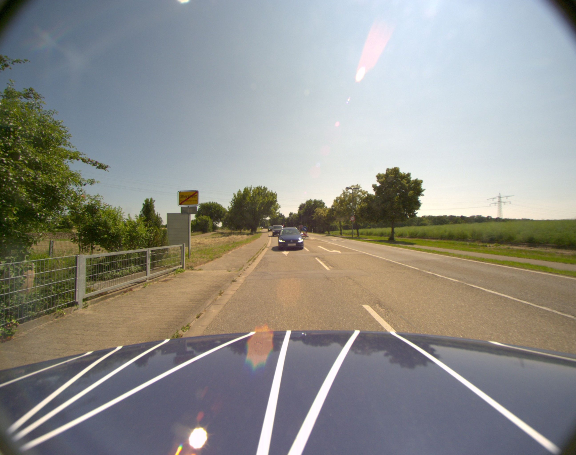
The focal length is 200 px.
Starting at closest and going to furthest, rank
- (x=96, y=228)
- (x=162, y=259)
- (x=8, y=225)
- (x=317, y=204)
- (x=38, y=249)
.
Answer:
(x=8, y=225)
(x=38, y=249)
(x=96, y=228)
(x=162, y=259)
(x=317, y=204)

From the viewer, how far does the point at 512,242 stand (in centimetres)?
1661

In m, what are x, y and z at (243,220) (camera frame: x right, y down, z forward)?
(-12.60, -2.55, 55.97)

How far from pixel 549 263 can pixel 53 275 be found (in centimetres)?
1830

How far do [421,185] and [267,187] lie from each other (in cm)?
4006

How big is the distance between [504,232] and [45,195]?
26.7 m

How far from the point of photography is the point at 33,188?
2883mm

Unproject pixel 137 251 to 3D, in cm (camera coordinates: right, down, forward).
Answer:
(-487, 70, 648)

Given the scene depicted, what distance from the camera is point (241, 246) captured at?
1652cm

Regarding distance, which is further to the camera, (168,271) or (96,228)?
(168,271)

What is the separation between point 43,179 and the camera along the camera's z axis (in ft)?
10.2

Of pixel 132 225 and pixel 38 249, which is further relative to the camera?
pixel 132 225

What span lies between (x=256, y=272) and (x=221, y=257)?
3862 mm

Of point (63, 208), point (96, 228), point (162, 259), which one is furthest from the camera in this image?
point (162, 259)

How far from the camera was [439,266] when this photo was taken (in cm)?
784

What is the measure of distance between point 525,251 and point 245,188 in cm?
5090

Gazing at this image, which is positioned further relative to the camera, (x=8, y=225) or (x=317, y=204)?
(x=317, y=204)

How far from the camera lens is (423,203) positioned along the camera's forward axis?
23572mm

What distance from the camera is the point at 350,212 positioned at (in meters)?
31.9

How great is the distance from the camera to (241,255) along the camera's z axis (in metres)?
12.1

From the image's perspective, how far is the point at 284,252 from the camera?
524 inches

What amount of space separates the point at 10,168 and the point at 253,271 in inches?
243

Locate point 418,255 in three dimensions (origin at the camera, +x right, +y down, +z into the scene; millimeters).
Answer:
(6657, 1333, 10388)
